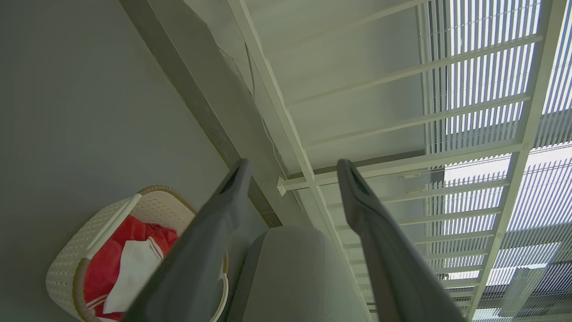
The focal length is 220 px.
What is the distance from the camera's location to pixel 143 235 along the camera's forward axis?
43.4cm

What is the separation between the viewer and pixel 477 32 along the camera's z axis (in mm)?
713

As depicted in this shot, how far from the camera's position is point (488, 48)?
2.069ft

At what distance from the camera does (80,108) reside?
0.416 metres

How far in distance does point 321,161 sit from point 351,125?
0.877 feet

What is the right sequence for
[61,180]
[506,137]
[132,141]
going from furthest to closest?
[506,137] → [132,141] → [61,180]

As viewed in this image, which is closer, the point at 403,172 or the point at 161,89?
the point at 161,89

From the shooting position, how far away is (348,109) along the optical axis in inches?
41.31

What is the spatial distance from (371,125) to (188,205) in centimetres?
92.3

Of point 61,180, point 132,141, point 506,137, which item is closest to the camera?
point 61,180

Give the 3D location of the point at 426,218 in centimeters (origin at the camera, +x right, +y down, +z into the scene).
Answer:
(76.0, 34.4, 114.2)

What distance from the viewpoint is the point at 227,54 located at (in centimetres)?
88.7

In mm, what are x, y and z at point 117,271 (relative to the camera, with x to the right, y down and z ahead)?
(-291, 206, 368)

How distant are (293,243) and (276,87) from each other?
537mm

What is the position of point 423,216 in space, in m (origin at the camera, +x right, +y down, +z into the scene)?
(0.747, 0.336, 1.149)

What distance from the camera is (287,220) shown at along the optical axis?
1086 mm

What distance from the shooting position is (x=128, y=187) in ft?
1.567

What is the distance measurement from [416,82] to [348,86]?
40.0 cm

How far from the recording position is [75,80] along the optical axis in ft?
1.366

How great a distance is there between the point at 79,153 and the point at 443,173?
1.277 m

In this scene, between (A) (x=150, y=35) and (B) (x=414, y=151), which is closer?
(A) (x=150, y=35)

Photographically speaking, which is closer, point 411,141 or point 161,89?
point 161,89

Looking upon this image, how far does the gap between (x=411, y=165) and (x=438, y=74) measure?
0.362 m
